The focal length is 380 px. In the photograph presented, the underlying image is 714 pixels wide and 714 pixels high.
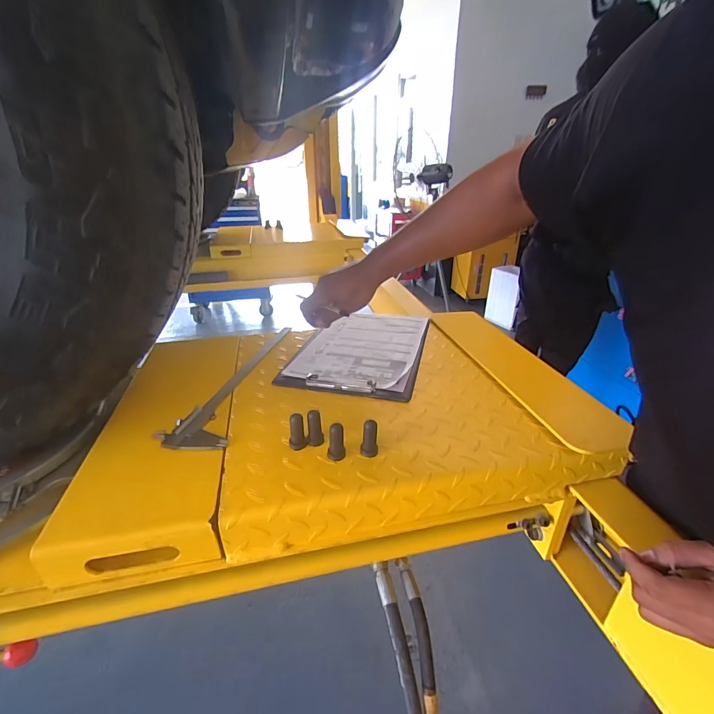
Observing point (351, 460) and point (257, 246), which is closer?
point (351, 460)

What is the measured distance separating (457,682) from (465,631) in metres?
0.13

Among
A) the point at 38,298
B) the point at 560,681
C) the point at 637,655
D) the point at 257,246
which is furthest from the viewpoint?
the point at 257,246

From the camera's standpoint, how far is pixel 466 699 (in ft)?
3.29

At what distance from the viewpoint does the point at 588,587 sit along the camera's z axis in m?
0.51

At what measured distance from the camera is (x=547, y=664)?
1052 millimetres

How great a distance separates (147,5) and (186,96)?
7.8cm

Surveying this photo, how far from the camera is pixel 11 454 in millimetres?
433

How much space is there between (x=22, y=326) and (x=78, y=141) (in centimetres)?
19.6

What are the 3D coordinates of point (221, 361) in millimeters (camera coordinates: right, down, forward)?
(-262, 9, 740)

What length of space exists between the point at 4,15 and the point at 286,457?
457 millimetres

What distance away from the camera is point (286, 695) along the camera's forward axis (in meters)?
1.05

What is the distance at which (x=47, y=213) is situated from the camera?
331 mm

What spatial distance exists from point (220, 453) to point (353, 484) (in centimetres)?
18.4

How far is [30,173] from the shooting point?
316 millimetres

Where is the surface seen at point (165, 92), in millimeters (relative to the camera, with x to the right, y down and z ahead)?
(-174, -240, 349)

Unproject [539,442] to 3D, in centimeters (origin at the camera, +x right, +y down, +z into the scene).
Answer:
(23.7, 11.2, 49.8)

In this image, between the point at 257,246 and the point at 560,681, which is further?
the point at 257,246

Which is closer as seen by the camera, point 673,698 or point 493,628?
point 673,698

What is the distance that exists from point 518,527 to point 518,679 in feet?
2.76

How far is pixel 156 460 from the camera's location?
47.7 cm

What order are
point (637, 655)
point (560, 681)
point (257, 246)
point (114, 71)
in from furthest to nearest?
point (257, 246)
point (560, 681)
point (637, 655)
point (114, 71)

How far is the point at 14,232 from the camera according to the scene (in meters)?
0.34
